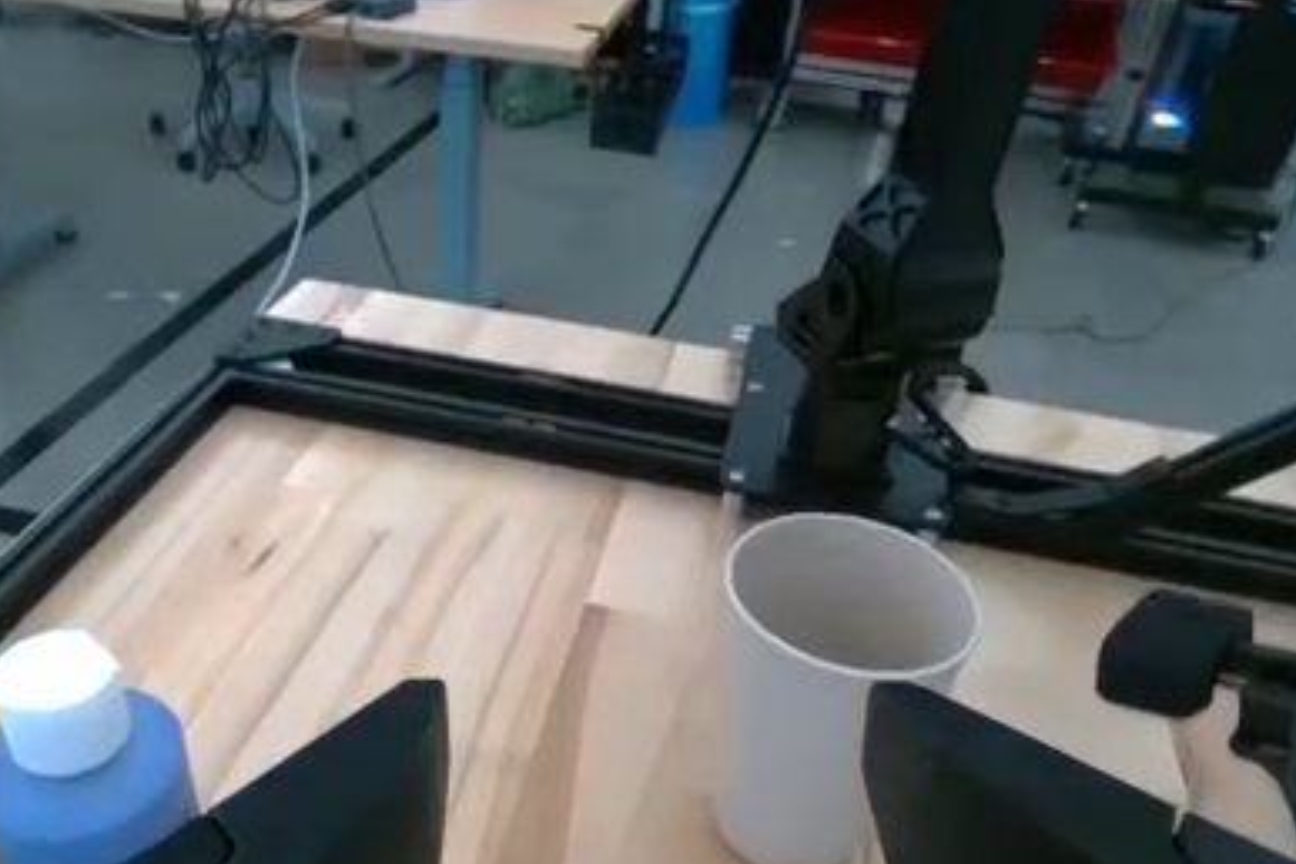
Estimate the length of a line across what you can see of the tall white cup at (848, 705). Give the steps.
Physical size ~ 12.6 cm
Endpoints: (844, 857), (854, 516)
Size in the image = sqrt((854 - 844)**2 + (857 - 516)**2) = 341 px
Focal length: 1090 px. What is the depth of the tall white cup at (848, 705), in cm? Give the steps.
Distance = focal length * physical size / size in the image = 1090 * 12.6 / 341 = 40.3 cm
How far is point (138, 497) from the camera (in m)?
0.575
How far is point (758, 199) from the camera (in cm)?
347.4
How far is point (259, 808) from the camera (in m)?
0.078
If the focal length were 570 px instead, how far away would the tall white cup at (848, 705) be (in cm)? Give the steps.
Distance = focal length * physical size / size in the image = 570 * 12.6 / 341 = 21.1 cm
